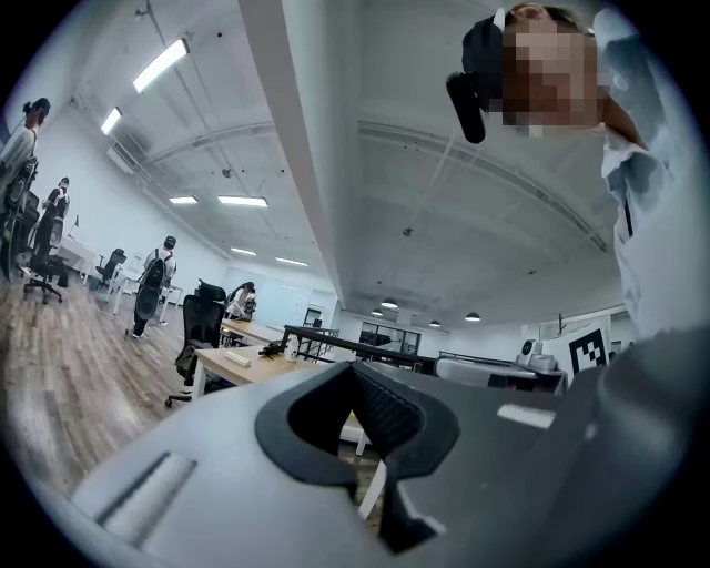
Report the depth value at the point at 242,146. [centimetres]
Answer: Estimated at 233.7 centimetres.
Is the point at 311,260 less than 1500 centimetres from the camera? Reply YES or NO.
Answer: YES
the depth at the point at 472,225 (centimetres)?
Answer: I'd say 299.1 centimetres.
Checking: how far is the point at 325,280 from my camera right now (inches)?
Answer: Roughly 259.9 inches from the viewpoint.
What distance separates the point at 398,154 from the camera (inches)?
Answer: 84.1 inches from the camera.
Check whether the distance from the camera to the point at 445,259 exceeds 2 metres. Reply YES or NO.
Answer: YES
